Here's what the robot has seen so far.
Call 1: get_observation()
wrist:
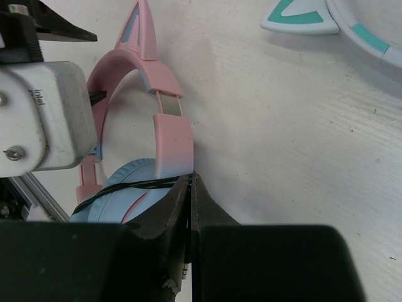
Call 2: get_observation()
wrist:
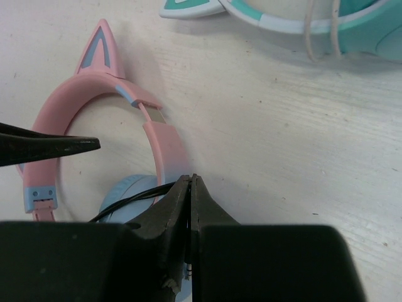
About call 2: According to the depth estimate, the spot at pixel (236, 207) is 18.3 cm from the camera.
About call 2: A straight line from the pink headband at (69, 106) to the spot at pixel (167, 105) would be 10.0 cm long.
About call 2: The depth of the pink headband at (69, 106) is 22.9 cm.
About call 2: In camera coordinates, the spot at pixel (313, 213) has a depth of 16.2 cm.
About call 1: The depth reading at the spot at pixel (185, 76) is 22.8 cm.
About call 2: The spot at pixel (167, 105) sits 20.1 cm from the camera.
